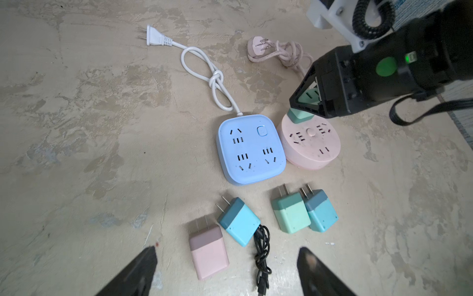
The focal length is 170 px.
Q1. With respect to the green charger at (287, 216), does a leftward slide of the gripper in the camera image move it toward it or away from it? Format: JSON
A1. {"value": "away from it"}

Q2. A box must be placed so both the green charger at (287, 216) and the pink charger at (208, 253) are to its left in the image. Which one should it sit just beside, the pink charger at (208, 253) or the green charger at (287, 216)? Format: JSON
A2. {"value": "the green charger"}

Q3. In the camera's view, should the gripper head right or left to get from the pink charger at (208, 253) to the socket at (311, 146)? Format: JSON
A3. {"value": "right"}

